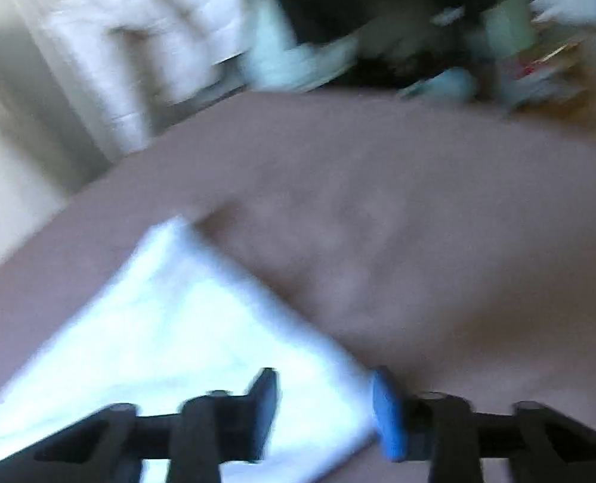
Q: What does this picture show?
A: A pale, light-blue or white cloth lies on a brownish fabric-like surface in front of black gripper fingers, with blurry items in the background.
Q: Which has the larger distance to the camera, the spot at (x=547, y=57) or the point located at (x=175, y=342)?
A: the spot at (x=547, y=57)
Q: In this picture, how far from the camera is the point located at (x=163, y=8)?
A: 35.6 inches
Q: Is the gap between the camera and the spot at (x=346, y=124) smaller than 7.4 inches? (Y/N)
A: N
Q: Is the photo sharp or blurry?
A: The photo is blurry.
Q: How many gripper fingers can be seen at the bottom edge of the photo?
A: Two gripper fingers can be seen.
